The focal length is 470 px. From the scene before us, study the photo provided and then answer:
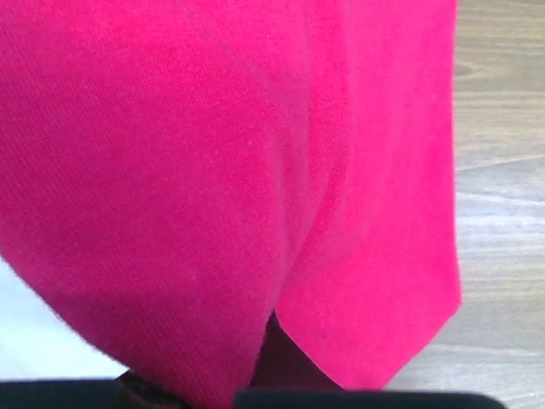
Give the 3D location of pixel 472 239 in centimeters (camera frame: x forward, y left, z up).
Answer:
(31.4, -13.3, -2.4)

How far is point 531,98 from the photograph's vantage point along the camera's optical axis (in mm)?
316

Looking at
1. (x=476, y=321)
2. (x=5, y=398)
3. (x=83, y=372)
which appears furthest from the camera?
(x=476, y=321)

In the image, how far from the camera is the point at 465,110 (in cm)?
31.2

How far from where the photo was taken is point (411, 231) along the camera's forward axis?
0.261m

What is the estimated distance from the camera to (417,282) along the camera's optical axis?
26.6 cm

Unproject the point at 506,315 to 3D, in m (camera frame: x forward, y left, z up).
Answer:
(0.317, -0.159, -0.075)

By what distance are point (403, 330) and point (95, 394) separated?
0.253m

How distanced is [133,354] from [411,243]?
20.7cm

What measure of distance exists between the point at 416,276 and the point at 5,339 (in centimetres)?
23.1

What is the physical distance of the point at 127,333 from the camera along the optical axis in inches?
3.17

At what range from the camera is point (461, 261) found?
12.30 inches

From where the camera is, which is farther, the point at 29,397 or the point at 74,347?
the point at 74,347

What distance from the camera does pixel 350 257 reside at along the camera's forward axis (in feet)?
0.768

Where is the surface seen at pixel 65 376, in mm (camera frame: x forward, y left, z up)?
(249, 115, -95)

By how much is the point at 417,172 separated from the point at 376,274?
0.061m

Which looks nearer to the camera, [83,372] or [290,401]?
[290,401]

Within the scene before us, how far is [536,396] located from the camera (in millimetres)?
320

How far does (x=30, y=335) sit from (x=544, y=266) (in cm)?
32.7

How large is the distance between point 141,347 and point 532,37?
1.086 feet

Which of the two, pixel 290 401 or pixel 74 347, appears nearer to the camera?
pixel 290 401

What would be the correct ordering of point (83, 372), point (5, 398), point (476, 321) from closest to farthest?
point (5, 398)
point (83, 372)
point (476, 321)

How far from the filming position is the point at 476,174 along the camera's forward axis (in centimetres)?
31.3
